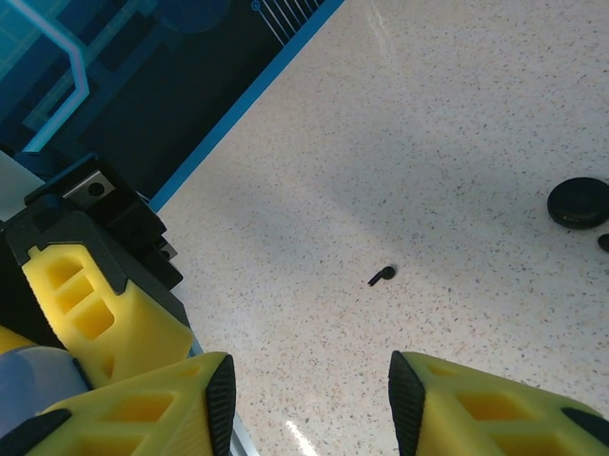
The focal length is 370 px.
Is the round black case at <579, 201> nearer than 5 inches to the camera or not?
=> No.
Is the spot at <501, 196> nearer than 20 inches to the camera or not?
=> Yes.
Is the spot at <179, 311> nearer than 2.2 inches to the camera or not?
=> No.
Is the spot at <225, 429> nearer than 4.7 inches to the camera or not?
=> Yes.
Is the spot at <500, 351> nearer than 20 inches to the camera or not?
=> Yes.
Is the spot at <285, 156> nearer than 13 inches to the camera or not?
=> No.
